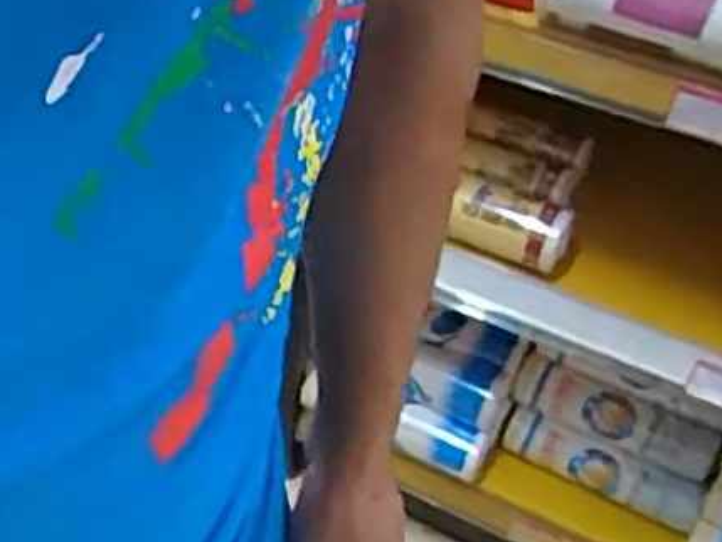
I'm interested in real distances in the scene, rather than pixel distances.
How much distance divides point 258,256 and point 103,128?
80 mm

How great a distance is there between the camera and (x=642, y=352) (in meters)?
1.073

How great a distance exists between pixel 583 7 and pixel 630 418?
1.998ft

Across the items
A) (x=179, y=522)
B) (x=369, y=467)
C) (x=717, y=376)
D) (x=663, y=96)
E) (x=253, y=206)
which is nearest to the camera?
(x=253, y=206)

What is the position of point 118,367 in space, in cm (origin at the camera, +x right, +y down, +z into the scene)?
(-6.4, 2.6, 26.9)

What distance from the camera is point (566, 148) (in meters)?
1.122

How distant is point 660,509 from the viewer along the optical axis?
130.2 cm

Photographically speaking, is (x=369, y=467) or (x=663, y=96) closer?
(x=369, y=467)

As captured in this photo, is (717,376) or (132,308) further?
(717,376)

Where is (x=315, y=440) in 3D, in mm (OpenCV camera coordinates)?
(-25, 88, 536)

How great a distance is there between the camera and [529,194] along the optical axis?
1104 mm

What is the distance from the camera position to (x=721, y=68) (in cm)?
85.6

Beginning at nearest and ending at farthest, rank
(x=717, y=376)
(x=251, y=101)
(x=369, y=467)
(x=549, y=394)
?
(x=251, y=101) → (x=369, y=467) → (x=717, y=376) → (x=549, y=394)

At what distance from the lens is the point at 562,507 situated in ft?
4.443

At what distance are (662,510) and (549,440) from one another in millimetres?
156

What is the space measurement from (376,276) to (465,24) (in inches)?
4.49

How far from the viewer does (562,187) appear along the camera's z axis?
3.627ft

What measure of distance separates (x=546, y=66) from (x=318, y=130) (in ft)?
2.208

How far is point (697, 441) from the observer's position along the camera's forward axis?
4.229 feet

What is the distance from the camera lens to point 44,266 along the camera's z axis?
0.235 m

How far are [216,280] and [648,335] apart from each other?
0.838m

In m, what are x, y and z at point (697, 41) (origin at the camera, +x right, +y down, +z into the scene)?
(0.254, -0.174, 0.841)
